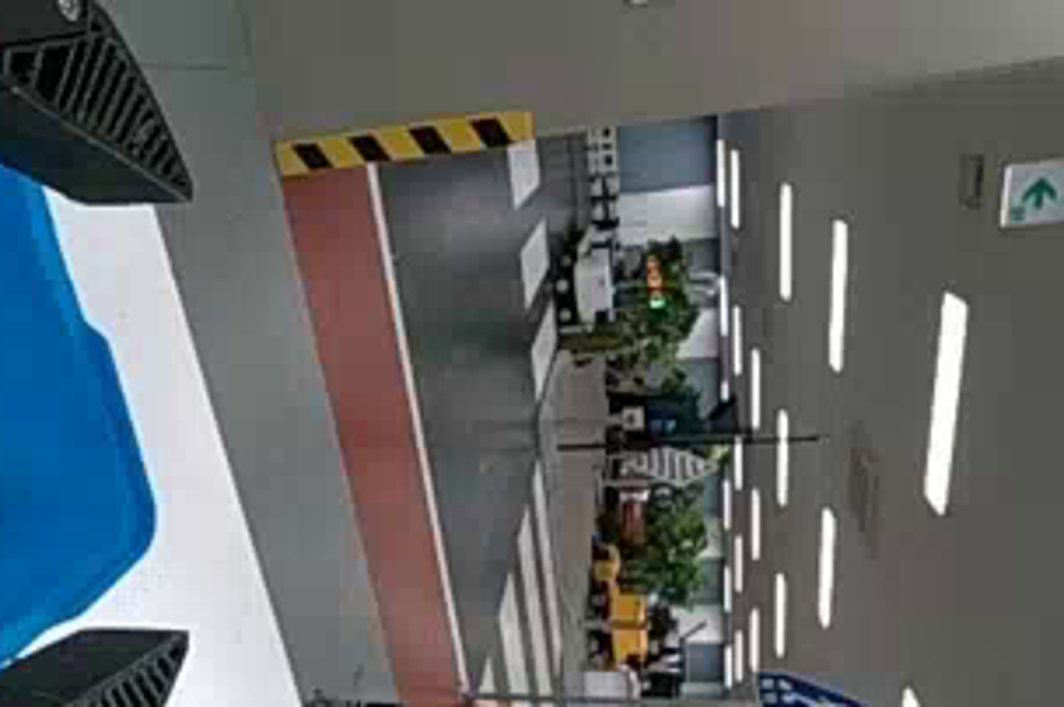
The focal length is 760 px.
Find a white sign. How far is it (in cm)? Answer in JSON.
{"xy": [1041, 197], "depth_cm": 277.2}
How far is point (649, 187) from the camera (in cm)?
1172.2
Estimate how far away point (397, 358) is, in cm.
355.2
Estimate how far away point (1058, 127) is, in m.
2.922
